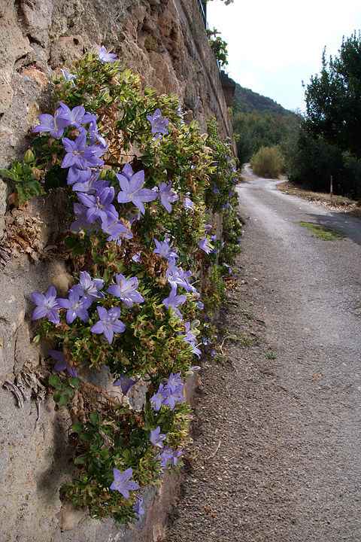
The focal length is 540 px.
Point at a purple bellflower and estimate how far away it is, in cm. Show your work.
Location: (134, 188)
Edges: (122, 168), (144, 211)
Size in pixels = sqrt((144 - 122)^2 + (211 - 168)^2) = 48 px
Actual size ≈ 4.3 cm
Distance from the camera = focal length * actual size / size in pixels = 540 * 4.3 / 48 = 48.4 cm
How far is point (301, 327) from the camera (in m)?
0.598
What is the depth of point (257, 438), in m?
0.539
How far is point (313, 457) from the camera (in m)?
0.534
